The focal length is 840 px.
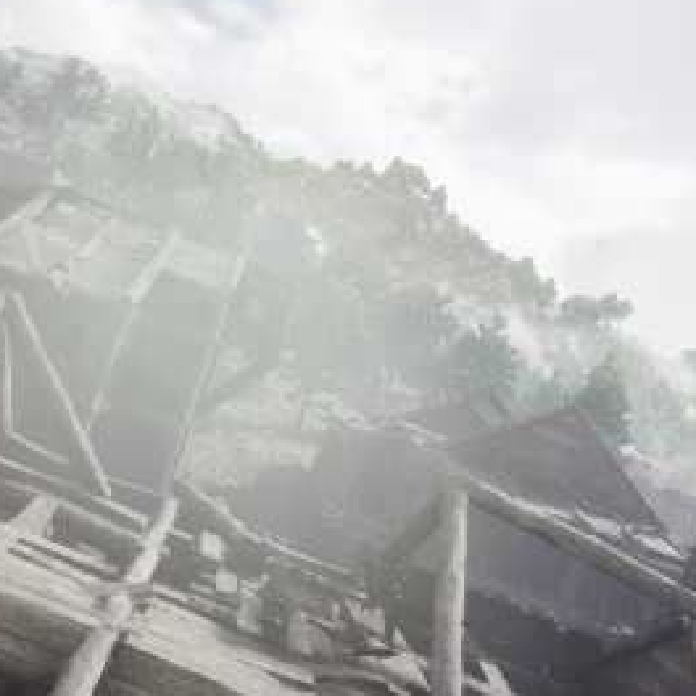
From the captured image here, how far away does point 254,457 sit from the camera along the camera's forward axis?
41.2m

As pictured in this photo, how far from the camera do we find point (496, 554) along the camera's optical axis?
3001cm

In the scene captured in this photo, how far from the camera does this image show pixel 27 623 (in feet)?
35.5

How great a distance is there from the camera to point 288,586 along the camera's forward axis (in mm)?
14362

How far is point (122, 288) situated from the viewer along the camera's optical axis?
24.6m

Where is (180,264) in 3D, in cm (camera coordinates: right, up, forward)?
(-553, 283, 2731)

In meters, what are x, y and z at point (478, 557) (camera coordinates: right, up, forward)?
(4.25, -6.72, 29.88)

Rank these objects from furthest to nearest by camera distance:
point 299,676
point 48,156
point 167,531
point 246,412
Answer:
point 48,156 > point 246,412 > point 167,531 > point 299,676

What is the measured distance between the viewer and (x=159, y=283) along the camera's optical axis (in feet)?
94.7

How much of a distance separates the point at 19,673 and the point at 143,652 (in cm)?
148

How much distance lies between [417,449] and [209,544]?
16.2 metres

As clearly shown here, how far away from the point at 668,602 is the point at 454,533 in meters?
4.19

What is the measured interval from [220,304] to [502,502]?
1355 cm

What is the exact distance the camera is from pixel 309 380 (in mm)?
47595

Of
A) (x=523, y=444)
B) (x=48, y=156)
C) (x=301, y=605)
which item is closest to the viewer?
(x=301, y=605)

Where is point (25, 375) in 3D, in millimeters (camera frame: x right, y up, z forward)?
(-9216, -676, 23880)

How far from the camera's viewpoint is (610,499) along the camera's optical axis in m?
31.1

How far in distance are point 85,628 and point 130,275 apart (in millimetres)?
15958

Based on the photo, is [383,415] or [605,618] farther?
[383,415]

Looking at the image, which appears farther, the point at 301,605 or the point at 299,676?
the point at 301,605

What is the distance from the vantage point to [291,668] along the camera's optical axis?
1267 centimetres

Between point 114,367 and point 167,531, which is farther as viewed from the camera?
point 114,367

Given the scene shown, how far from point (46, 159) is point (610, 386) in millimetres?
42885
